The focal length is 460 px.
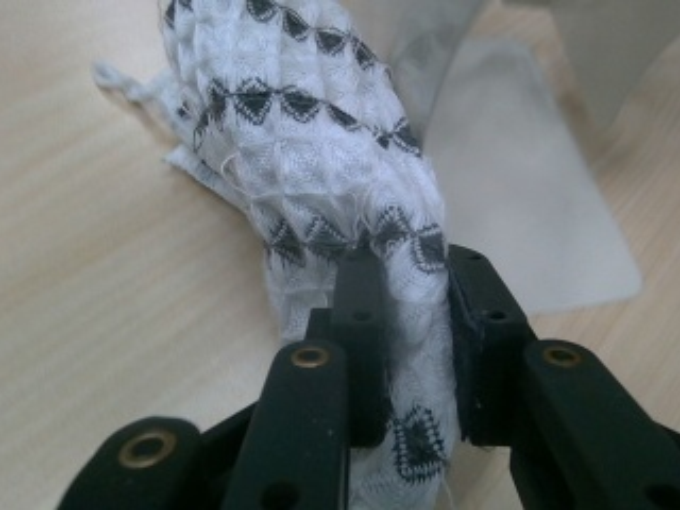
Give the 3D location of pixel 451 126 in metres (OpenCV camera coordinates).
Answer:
(0.046, -0.053, 0.186)

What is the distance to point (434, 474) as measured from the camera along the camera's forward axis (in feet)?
0.27

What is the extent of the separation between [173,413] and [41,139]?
11.4 centimetres

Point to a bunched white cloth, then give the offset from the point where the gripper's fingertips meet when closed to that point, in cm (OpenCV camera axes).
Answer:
(319, 160), offset (-2.0, -2.8, -1.1)

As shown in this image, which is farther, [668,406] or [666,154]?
[666,154]

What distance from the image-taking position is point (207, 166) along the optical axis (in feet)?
0.54

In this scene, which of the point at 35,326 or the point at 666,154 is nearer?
the point at 35,326

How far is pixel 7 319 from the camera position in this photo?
0.457ft

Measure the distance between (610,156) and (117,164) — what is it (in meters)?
0.19

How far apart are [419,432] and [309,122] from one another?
70 millimetres

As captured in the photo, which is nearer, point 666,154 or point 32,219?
point 32,219

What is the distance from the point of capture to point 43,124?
0.575 feet

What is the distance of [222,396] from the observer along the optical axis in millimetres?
132

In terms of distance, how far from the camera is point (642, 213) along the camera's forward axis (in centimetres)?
17.2

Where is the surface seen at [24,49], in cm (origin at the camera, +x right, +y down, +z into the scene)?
(-12.8, -8.4, 19.4)

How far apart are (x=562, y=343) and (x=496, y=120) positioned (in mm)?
141

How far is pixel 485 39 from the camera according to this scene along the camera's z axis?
0.22 metres

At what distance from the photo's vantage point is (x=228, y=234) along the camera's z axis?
0.16 metres
